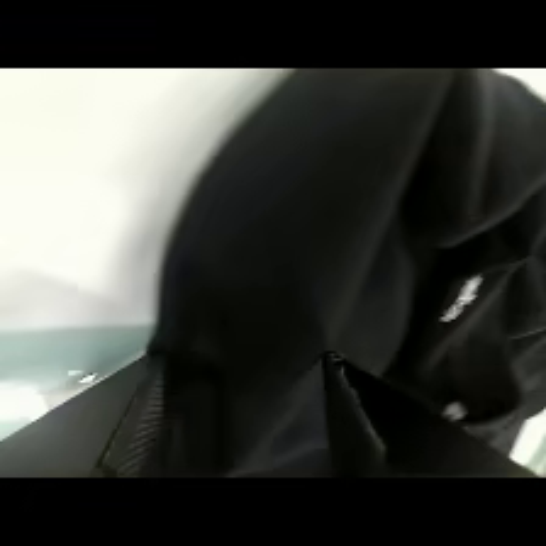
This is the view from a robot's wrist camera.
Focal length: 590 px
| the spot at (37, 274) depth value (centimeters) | 14.1 |
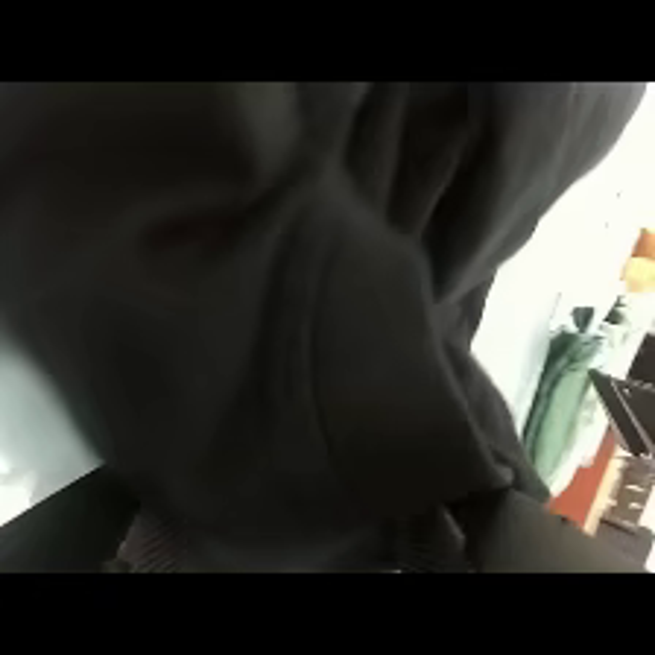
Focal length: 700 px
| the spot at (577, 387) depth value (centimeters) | 95.7 |
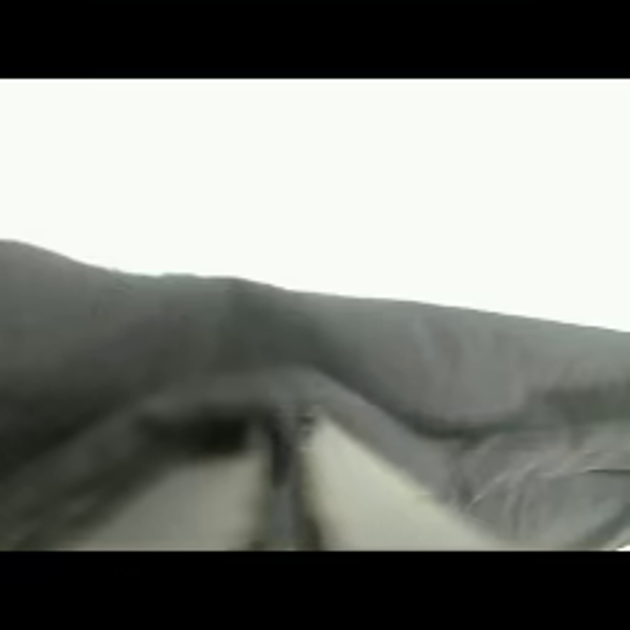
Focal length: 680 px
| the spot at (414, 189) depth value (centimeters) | 26.6 |
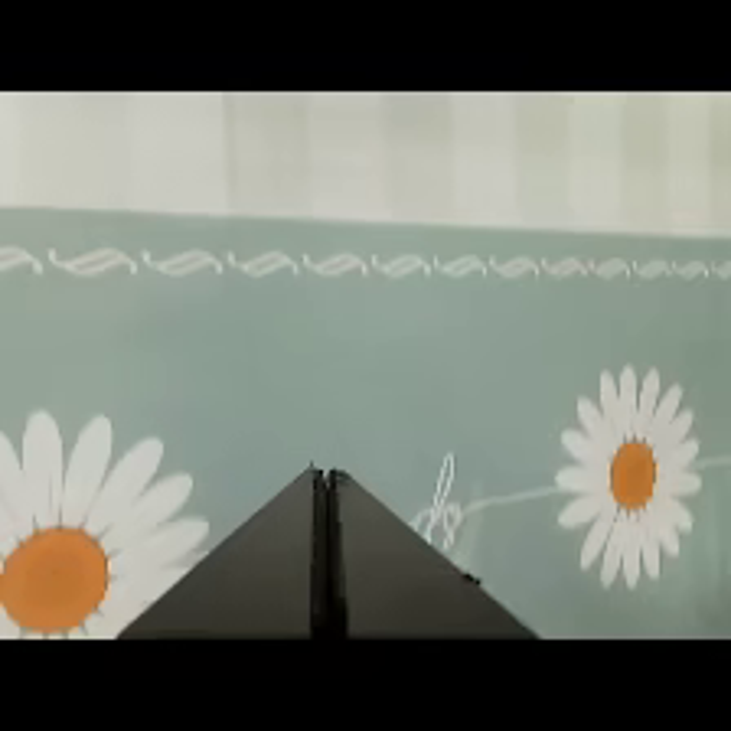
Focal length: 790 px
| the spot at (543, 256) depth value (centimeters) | 40.8 |
